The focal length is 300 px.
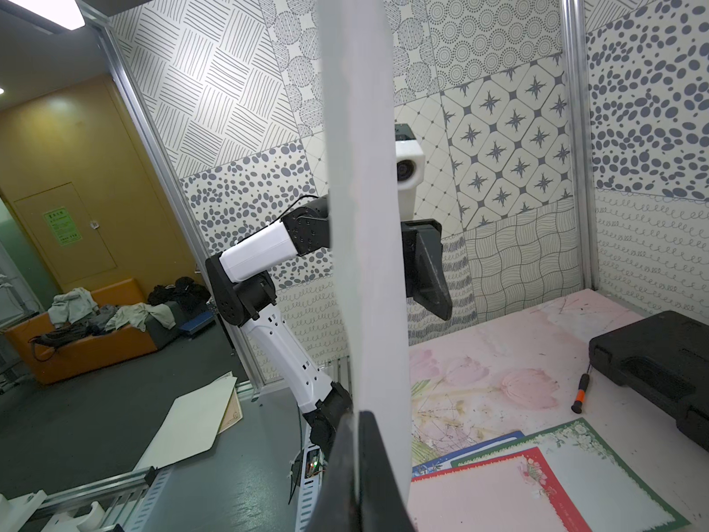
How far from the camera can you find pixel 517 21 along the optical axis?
0.678 m

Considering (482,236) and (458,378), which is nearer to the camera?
(458,378)

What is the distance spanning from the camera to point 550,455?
502 mm

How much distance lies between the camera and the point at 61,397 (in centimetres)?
299.5

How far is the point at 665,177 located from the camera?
600mm

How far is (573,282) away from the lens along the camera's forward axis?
34.96 inches

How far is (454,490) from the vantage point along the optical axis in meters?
0.499

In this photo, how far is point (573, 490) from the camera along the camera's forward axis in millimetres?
450

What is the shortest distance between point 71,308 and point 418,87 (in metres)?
4.602

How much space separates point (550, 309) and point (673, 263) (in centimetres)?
26.1

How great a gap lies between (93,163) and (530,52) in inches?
168.85

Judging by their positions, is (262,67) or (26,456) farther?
(26,456)

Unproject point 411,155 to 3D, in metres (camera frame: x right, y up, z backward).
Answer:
(0.045, 0.080, -0.231)

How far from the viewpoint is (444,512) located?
476mm

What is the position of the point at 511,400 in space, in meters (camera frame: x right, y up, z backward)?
(0.321, -0.255, -0.617)

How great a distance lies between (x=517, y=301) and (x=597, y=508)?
53.8 centimetres

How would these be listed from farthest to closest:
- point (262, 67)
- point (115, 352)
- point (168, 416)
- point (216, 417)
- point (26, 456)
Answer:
point (115, 352), point (26, 456), point (168, 416), point (216, 417), point (262, 67)
